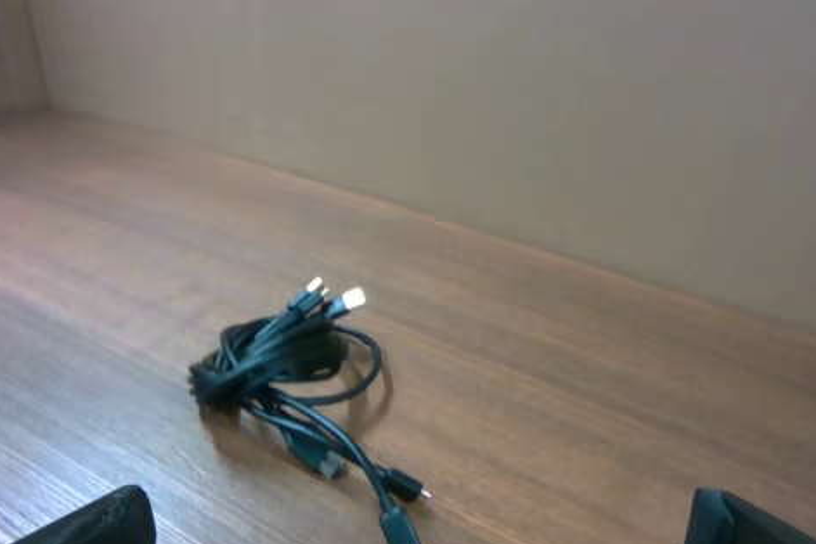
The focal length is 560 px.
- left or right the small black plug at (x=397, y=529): Left.
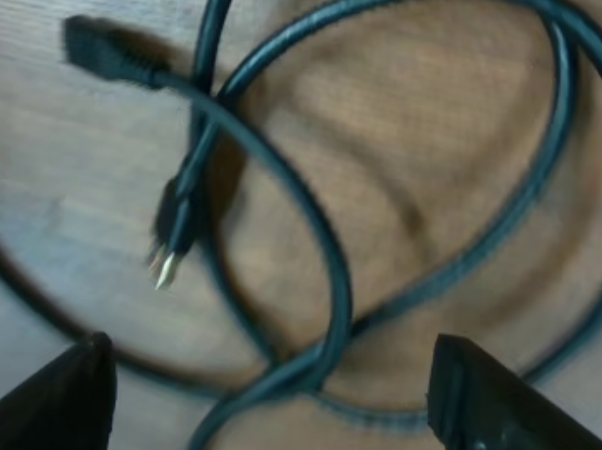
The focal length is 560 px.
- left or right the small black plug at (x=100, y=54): Left.
